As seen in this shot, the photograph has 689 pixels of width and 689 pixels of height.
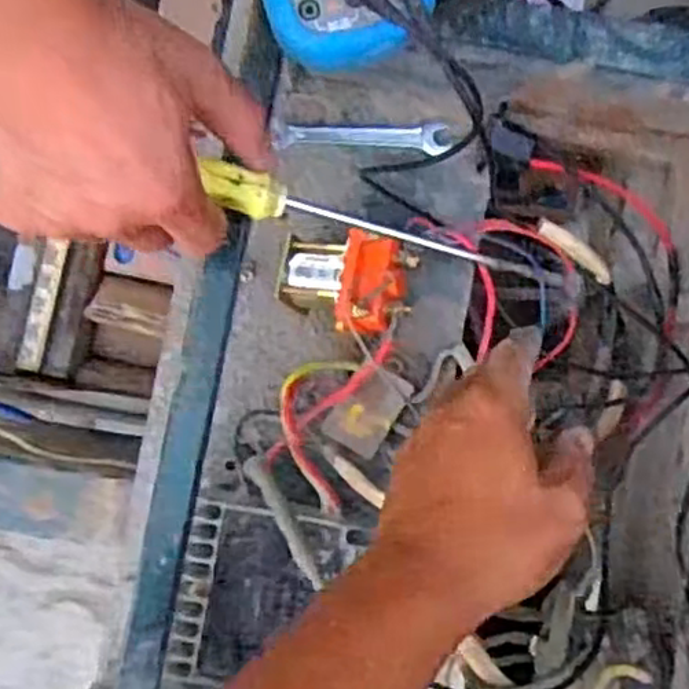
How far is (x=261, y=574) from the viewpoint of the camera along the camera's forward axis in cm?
53.4

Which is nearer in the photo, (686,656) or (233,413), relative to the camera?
(686,656)

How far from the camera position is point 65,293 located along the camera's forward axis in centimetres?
69.0

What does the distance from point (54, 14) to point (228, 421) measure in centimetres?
31.9

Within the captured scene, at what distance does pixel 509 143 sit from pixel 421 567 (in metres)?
0.315

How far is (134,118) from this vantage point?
0.331 m

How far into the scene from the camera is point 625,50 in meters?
0.444

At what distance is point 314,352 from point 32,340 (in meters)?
0.242

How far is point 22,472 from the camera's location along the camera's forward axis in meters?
0.602

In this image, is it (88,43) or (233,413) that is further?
(233,413)

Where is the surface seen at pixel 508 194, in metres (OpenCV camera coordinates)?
(0.129, -0.118, 0.694)

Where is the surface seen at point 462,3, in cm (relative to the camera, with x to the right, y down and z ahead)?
(6.0, -17.4, 44.2)

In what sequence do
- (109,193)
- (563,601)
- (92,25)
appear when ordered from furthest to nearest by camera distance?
(563,601)
(109,193)
(92,25)

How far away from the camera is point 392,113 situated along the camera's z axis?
0.576m

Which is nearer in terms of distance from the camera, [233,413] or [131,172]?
[131,172]

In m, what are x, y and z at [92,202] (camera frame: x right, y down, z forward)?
(-0.099, -0.056, 0.347)

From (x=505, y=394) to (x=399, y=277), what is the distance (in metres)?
0.149

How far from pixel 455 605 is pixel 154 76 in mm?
228

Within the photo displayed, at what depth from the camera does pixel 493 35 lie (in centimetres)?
44.9

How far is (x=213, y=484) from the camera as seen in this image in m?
0.576

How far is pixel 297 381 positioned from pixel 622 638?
234 mm

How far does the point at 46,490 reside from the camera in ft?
1.948

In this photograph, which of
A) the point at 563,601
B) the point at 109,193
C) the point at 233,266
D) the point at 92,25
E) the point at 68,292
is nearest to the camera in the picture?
the point at 92,25
